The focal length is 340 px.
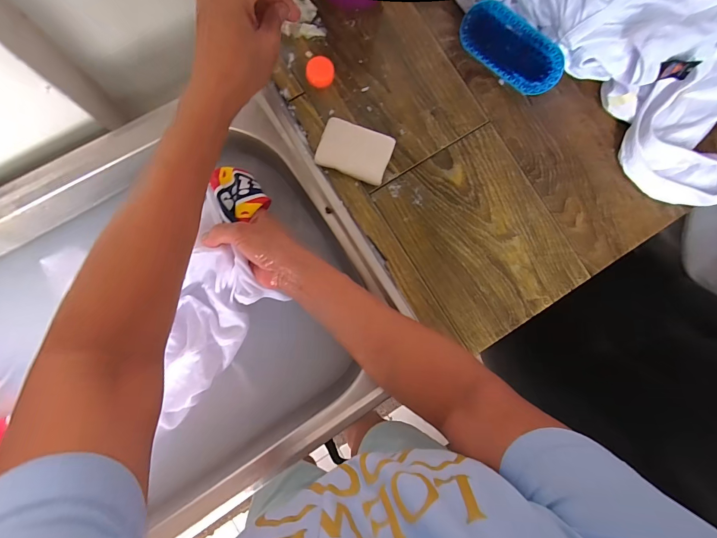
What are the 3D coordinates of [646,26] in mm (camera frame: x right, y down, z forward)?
(290, -244, 345)

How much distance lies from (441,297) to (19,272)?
1.647ft

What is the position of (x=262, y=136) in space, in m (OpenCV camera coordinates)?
(-0.108, -0.150, 0.374)

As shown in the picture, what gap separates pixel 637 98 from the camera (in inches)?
15.75

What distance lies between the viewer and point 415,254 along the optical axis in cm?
38.6

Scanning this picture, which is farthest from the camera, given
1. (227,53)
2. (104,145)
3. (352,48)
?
(352,48)

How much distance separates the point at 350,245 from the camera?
378 millimetres

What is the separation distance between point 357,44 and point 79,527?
0.472 metres

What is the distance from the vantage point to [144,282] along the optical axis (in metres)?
0.239

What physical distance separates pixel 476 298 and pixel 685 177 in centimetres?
28.9

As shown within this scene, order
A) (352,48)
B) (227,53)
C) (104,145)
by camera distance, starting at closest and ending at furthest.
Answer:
(227,53)
(104,145)
(352,48)

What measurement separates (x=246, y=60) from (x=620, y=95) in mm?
420

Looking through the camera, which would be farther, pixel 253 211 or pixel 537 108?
pixel 537 108

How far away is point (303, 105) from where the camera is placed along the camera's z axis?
0.382 metres

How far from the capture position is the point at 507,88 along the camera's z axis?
415 millimetres

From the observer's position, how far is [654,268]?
0.806 m

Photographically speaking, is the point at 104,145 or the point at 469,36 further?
the point at 469,36

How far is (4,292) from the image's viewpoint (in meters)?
0.388

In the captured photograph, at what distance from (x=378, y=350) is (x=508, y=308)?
170mm

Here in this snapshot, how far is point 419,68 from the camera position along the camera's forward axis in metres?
0.404

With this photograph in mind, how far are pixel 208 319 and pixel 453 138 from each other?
14.24 inches

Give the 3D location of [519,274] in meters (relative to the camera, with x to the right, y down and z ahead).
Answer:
(0.187, 0.006, 0.399)

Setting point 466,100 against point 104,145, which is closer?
point 104,145
